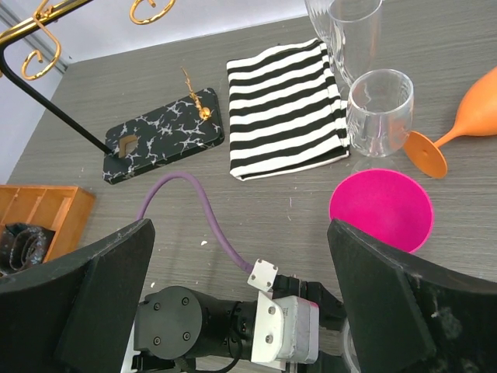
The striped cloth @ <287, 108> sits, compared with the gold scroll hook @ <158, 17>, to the right in the photo.
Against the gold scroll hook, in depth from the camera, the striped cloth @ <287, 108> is farther.
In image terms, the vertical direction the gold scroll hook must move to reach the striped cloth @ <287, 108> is down.
